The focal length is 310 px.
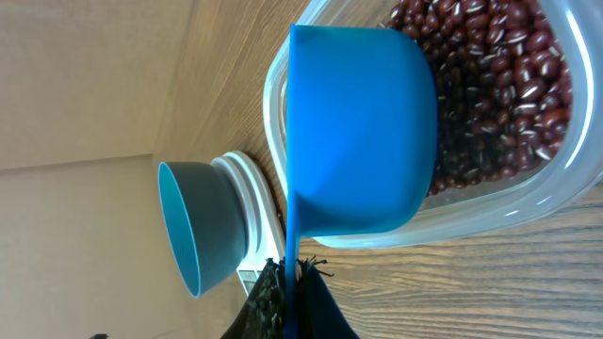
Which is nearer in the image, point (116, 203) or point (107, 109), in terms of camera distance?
point (107, 109)

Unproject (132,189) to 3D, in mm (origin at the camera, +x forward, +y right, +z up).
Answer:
(1072, -587, -77)

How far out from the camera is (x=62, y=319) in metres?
0.866

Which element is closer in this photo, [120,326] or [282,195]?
[282,195]

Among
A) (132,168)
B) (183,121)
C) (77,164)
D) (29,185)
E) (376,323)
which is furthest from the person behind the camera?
(132,168)

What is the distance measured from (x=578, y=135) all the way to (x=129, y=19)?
0.571m

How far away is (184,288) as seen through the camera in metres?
1.042

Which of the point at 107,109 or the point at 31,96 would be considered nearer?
the point at 31,96

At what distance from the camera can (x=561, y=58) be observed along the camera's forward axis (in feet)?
0.311

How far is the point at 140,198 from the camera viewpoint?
1.080 m

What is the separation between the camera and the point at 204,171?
0.344 m

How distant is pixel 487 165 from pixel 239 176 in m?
0.278

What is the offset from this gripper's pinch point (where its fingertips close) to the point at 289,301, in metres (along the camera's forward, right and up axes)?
(-0.023, -0.002, 0.003)

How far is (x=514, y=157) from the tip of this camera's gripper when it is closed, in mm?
89

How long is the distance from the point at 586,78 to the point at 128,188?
1.201 metres

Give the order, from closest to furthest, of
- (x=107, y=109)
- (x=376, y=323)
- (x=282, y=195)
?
(x=376, y=323), (x=282, y=195), (x=107, y=109)

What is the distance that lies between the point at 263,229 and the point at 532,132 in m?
0.291

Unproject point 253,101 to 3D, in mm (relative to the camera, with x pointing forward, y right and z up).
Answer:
(369, -54, 80)

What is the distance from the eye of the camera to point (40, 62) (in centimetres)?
51.0

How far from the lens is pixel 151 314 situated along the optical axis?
0.995 metres

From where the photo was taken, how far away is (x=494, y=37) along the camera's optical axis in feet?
0.355

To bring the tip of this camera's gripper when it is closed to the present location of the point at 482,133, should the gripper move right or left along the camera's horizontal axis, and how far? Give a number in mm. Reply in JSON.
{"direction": "right", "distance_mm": 71}

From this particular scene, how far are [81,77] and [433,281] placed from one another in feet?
2.221

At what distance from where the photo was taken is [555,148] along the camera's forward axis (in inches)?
3.90

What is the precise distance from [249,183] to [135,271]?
872mm

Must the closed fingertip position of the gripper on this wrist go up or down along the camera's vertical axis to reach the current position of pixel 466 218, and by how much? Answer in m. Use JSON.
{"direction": "up", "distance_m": 0.017}

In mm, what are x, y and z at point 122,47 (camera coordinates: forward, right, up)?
(531, -311, 211)
